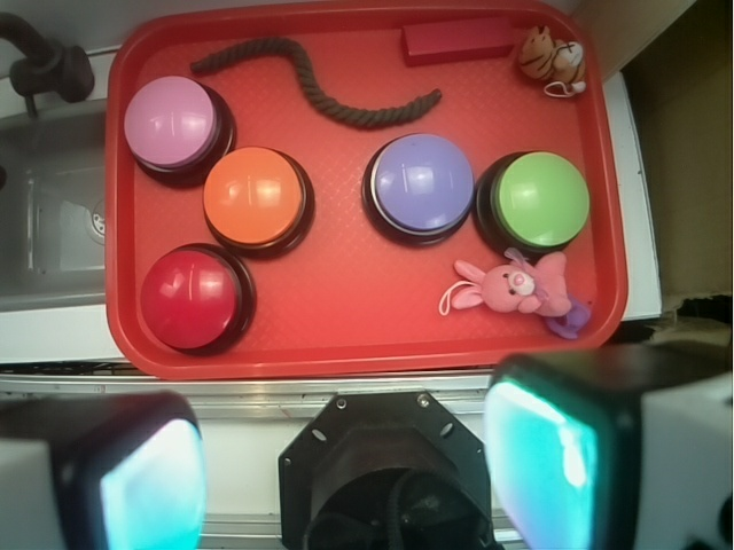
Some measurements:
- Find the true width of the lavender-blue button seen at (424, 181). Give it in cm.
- It measures about 7.5 cm.
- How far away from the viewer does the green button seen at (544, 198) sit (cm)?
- Somewhere near 26.8 cm.
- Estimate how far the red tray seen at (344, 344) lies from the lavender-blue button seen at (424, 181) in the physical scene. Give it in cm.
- Looks like 13.5 cm.
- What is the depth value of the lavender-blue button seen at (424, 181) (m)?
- It's roughly 0.272 m from the lens.
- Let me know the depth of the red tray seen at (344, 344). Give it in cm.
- It's 29.2 cm away.
